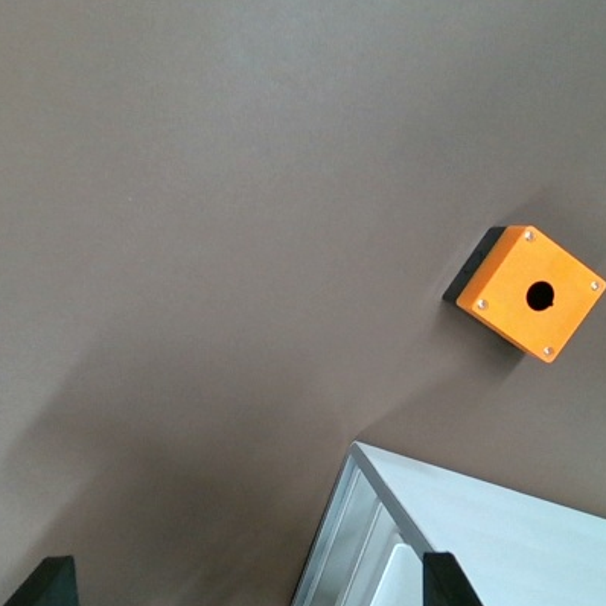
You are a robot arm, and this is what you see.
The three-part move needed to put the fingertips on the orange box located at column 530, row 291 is 19.0 centimetres right, 7.2 centimetres up and 27.2 centimetres forward.
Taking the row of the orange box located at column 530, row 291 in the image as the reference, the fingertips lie below it.
